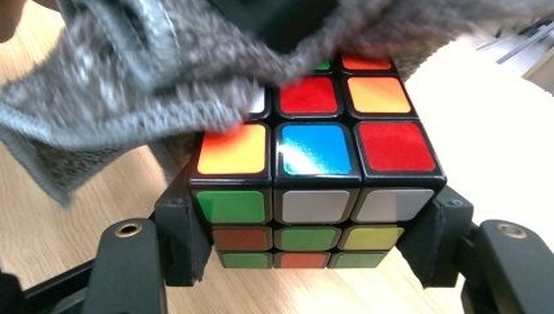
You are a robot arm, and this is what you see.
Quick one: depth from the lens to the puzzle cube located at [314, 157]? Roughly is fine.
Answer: The depth is 7 centimetres.
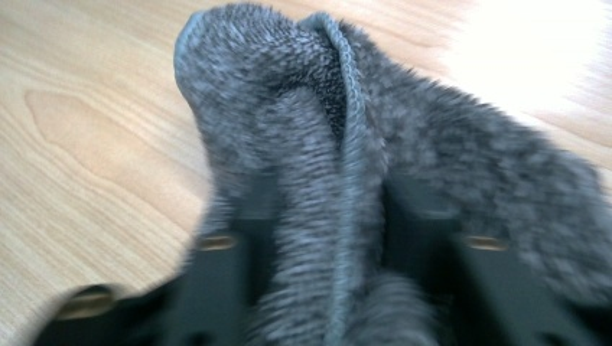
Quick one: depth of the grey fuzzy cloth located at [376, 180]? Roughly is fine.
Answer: The depth is 9 centimetres.
